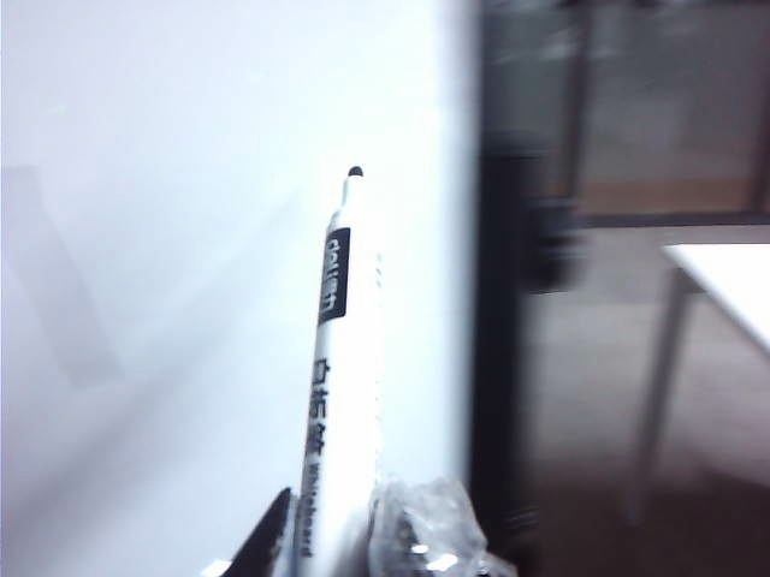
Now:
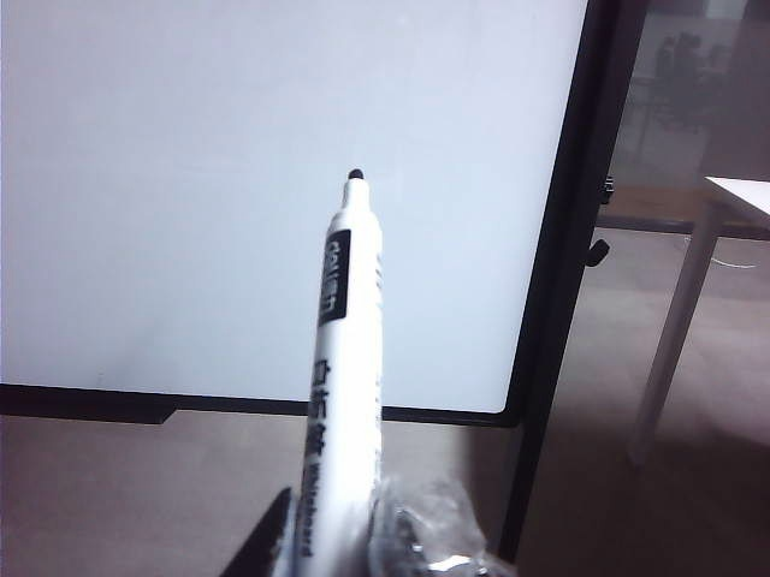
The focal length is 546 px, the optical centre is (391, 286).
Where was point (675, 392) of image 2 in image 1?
[668, 427]
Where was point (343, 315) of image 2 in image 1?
moved
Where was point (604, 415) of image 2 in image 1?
[596, 466]
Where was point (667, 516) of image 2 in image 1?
out of view
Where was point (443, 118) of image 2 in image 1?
hidden
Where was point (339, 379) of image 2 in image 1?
moved
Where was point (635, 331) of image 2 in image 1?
[623, 355]
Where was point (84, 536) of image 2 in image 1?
out of view
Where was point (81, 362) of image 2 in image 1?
out of view
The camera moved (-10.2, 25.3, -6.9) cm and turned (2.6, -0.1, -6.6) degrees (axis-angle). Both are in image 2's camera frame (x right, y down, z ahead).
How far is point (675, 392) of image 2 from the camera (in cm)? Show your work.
In image 1: (668, 427)
Lens distortion: small
With the camera's turn undone = (668, 427) rotated by (-2.6, 0.1, 6.6) degrees = (653, 485)
Shift in y = 485 - 392 = 93 px
Pixels from centre = 485 - 286 = 199 px
Depth = (focal length · move down - pixels from centre · move ahead) / shift = (546 · 25.3 - 199 · (-6.9)) / 93 = (13813.8 - (-1373.1)) / 93 = 15186.9 / 93 = 163.3 cm
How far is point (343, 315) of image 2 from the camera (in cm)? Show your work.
In image 1: it moved, so can't triangulate
Depth ≈ 11.6 cm
